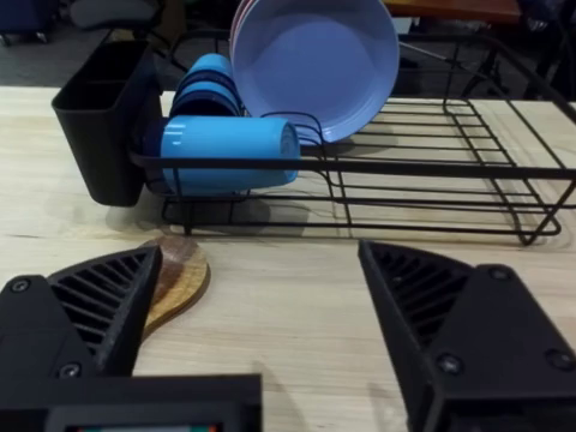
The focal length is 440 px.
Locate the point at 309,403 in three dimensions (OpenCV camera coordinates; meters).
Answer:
(0.013, 0.124, 0.292)

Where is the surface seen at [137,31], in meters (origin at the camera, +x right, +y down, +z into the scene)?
(-0.807, -0.989, 2.285)

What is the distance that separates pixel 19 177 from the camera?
0.459m

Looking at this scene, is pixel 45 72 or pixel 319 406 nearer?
pixel 319 406

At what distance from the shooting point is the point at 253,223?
0.416m

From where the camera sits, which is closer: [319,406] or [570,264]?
[319,406]

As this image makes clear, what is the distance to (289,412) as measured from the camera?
0.287 meters

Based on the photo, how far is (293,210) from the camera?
0.439 metres

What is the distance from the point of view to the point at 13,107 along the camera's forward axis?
57.5 centimetres

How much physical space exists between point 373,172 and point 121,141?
199 mm

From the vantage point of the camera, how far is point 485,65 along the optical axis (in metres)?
2.061

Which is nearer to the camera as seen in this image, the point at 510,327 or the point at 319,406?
the point at 510,327

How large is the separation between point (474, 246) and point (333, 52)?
0.805ft

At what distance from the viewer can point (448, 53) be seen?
308.2 cm

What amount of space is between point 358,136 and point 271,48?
0.505 ft

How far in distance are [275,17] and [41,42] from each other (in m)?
3.347

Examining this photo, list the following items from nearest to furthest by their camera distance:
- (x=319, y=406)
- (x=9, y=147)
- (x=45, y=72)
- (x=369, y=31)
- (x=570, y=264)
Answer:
(x=319, y=406)
(x=570, y=264)
(x=369, y=31)
(x=9, y=147)
(x=45, y=72)

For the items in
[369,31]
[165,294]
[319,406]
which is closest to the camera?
[319,406]

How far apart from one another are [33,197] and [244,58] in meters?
0.265

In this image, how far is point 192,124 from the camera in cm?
36.5

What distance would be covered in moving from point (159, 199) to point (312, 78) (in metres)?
0.214

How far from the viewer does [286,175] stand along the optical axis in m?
0.352

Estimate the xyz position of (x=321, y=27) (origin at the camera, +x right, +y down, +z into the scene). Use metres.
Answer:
(0.034, -0.200, 0.464)
